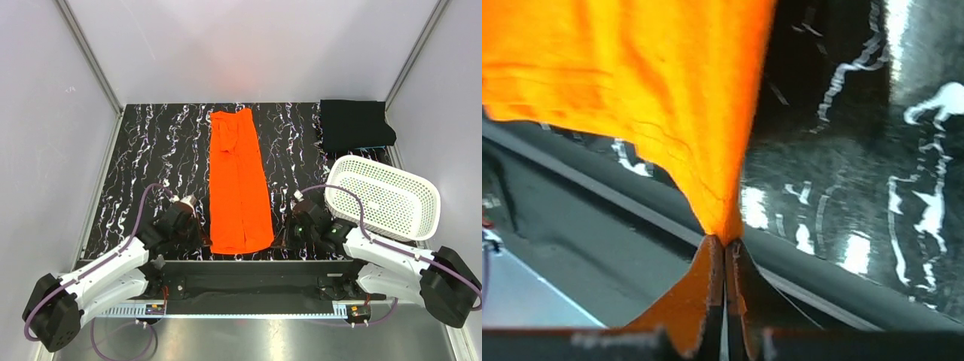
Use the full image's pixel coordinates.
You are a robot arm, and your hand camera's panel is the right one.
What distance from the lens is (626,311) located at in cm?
33.8

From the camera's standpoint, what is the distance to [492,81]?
253 mm

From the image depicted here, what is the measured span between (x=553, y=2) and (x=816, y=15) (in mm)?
135

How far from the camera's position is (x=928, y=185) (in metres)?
0.149

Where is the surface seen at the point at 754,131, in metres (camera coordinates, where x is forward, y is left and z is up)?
(0.188, -0.013, 0.019)

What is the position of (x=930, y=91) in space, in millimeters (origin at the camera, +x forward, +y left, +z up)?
(136, -60, 26)

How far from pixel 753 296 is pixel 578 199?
242 millimetres

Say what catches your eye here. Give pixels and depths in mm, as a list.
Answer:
- orange t-shirt (617, 2): 197 mm

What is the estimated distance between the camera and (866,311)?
197 millimetres

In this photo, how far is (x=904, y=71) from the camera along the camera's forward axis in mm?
138

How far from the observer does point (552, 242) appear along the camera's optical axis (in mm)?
371

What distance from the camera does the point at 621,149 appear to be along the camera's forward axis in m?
0.254

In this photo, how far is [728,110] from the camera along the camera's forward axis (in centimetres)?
15.4

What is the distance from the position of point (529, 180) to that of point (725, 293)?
0.290 m

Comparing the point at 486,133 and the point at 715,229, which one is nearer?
the point at 715,229

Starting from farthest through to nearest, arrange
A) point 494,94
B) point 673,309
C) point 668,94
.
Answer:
point 494,94 → point 668,94 → point 673,309

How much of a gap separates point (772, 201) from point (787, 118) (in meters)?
0.040

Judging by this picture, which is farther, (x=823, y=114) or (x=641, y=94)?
(x=641, y=94)
